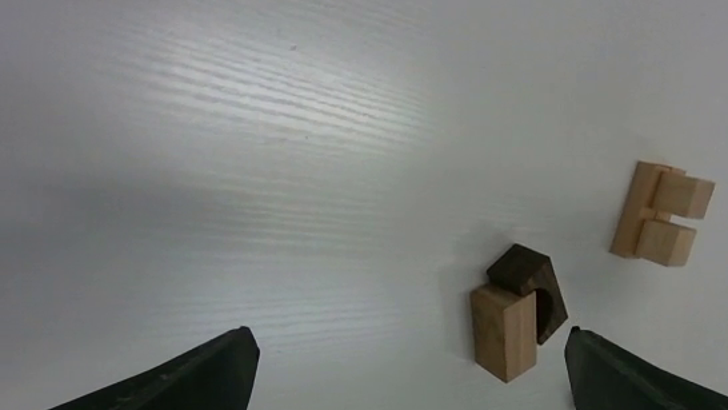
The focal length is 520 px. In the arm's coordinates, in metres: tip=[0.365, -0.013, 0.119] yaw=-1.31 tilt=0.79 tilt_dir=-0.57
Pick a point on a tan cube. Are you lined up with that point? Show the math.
Tan cube: at (504, 315)
Where the gripper would land if it went straight down: (260, 242)
Error right in the image ≈ 0.133 m
Error up in the image ≈ -0.065 m
Image right, in the arm's axes = (cos(yaw), sin(yaw)) = (cos(-1.31), sin(-1.31)) = (0.258, -0.966)
Image up, in the arm's axes = (-sin(yaw), cos(yaw)) = (0.966, 0.258)
Move = error right × image right + error up × image up = 0.133 × (0.258, -0.966) + (-0.065) × (0.966, 0.258) = (-0.028, -0.145) m
Goal = tip + move = (0.365, -0.013) + (-0.028, -0.145) = (0.337, -0.158) m
Length of the move = √((-0.028)² + (-0.145)²) = 0.148 m
Lined up (within 0.02 m)? 0.148 ≥ 0.02, so no
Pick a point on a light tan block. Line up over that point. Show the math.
Light tan block: at (683, 195)
Where the gripper would land if it went straight down: (260, 242)
Error right in the image ≈ 0.307 m
Error up in the image ≈ -0.015 m, ignoring height (the point only appears above the landing spot because of the viewpoint)
Image right, in the arm's axes = (cos(yaw), sin(yaw)) = (cos(-1.31), sin(-1.31)) = (0.258, -0.966)
Image up, in the arm's axes = (-sin(yaw), cos(yaw)) = (0.966, 0.258)
Move = error right × image right + error up × image up = 0.307 × (0.258, -0.966) + (-0.015) × (0.966, 0.258) = (0.065, -0.300) m
Goal = tip + move = (0.365, -0.013) + (0.065, -0.300) = (0.430, -0.313) m
Length of the move = √(0.065² + (-0.300)²) = 0.307 m
Lined up to begin with (within 0.02 m)? 0.307 ≥ 0.02, so no
